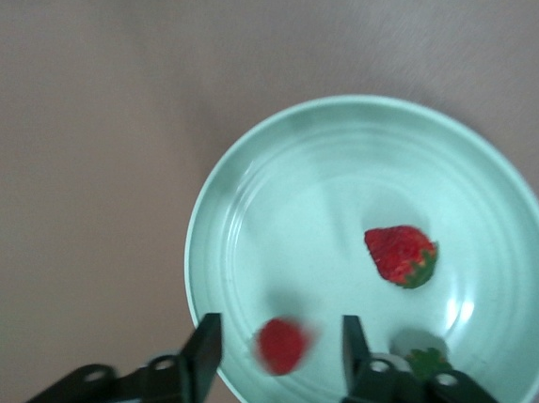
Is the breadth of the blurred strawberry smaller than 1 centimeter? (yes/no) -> No.
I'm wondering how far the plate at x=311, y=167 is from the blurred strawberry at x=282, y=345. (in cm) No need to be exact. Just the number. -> 10
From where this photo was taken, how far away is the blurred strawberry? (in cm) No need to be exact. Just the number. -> 19
